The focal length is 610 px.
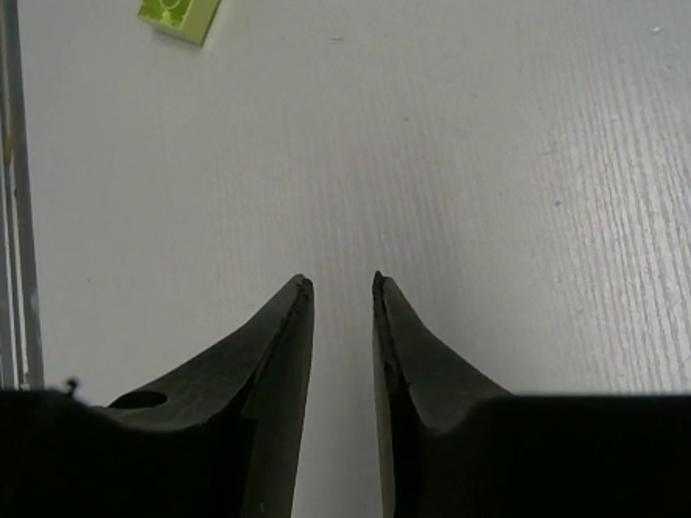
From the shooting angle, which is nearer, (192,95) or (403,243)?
(403,243)

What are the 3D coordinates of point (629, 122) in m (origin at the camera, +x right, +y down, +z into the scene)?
(0.127, -0.061, 0.264)

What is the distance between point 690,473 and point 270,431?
66 millimetres

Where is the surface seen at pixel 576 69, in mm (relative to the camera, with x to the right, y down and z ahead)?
(107, -88, 273)

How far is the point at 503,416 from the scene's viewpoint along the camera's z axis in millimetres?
33

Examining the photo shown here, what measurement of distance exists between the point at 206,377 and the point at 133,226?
0.277 m

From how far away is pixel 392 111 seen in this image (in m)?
0.299

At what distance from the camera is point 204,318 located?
32.5 centimetres

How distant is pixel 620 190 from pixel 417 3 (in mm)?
135

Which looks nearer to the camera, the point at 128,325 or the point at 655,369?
the point at 655,369

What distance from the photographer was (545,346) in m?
0.271

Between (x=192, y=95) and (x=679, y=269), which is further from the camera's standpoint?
(x=192, y=95)

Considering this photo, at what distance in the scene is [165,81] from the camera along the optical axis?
13.48 inches

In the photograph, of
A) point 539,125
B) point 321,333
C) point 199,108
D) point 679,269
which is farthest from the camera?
point 199,108

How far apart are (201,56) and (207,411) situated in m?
0.302

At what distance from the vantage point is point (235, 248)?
0.322 meters

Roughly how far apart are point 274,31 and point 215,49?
36 mm

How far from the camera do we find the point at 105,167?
0.352 meters

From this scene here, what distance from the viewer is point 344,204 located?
0.999ft

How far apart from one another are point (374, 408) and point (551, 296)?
0.098 meters

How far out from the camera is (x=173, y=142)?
0.338m

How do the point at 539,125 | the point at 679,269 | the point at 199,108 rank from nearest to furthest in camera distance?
1. the point at 679,269
2. the point at 539,125
3. the point at 199,108

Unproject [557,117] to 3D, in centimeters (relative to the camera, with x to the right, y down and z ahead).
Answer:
(9.8, -6.5, 27.4)
